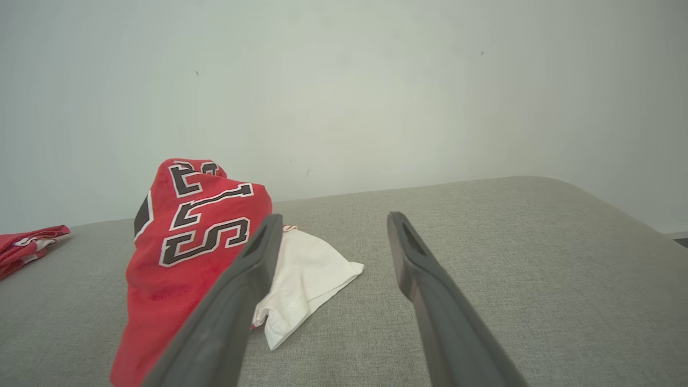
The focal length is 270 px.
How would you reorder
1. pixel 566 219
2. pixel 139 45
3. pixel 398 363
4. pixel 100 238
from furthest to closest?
pixel 139 45
pixel 100 238
pixel 566 219
pixel 398 363

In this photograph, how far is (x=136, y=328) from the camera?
0.187m

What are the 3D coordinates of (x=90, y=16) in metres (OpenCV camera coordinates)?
(-0.529, -0.412, 0.503)

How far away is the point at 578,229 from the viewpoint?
0.988ft

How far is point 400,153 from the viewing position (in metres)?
0.600

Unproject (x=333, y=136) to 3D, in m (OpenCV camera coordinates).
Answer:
(-0.024, -0.177, 0.591)

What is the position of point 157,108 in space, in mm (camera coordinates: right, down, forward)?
(-423, -241, 581)

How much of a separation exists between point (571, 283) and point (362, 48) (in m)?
0.514

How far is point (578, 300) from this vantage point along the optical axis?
21.5 cm

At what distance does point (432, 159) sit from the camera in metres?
0.601

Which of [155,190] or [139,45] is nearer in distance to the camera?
[155,190]

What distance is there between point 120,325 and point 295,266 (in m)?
0.183

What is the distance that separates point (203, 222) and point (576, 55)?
2.342 feet

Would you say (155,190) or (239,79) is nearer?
(155,190)

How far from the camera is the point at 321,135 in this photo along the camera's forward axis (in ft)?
1.940

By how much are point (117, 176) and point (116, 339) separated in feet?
1.965

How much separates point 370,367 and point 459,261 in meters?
0.144

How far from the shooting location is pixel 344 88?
1.797 ft

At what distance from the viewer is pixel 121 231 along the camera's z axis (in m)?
0.454

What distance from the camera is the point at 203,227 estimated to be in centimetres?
21.0

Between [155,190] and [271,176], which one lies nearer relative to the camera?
[155,190]

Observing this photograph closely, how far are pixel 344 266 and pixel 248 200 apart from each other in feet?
0.382

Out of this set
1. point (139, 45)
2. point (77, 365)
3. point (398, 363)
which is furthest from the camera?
point (139, 45)
